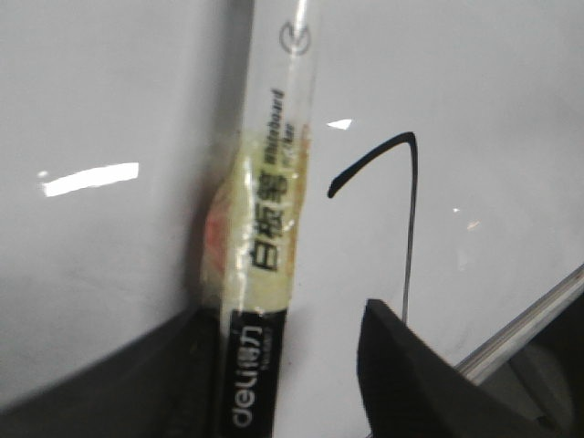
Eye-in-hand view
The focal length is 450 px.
What move in the plane at right angles to the fingers makes the tool tip face the marker head-on in cm?

Left by 0.8 cm, then up by 3.5 cm.

